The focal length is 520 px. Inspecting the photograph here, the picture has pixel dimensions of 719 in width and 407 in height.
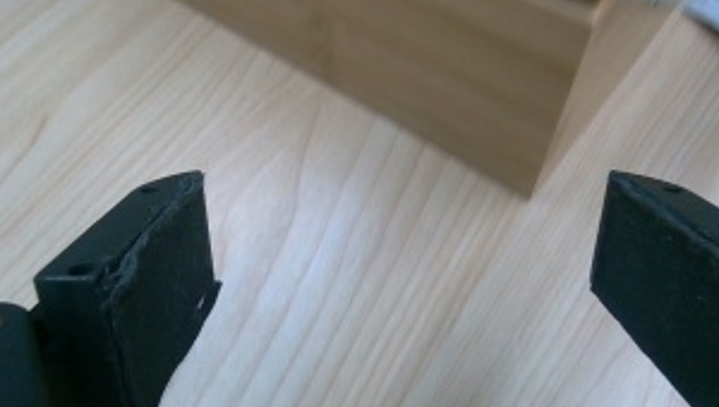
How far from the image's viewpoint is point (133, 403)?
7.2 centimetres

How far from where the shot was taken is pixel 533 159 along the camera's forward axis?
0.157 metres

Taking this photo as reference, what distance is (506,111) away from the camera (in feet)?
0.495

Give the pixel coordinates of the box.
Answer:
[399, 37]

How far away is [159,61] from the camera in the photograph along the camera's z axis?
224 mm

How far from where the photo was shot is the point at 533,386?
0.143 m

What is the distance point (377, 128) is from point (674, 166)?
104mm

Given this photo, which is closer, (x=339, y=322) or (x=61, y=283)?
(x=61, y=283)

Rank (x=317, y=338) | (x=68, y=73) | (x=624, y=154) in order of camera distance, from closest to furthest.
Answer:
(x=317, y=338) → (x=624, y=154) → (x=68, y=73)

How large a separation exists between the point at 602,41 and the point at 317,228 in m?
0.101

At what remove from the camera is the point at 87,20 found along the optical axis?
0.798ft

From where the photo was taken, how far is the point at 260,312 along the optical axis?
0.162 meters

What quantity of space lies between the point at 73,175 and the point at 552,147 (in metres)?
0.170

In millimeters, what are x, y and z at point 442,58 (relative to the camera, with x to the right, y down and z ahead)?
(24, -42, 153)

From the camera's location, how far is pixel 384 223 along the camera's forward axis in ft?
0.571

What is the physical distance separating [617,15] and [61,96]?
0.684 ft

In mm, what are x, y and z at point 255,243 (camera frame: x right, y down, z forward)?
(-35, 13, 175)

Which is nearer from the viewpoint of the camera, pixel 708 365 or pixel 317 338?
pixel 708 365
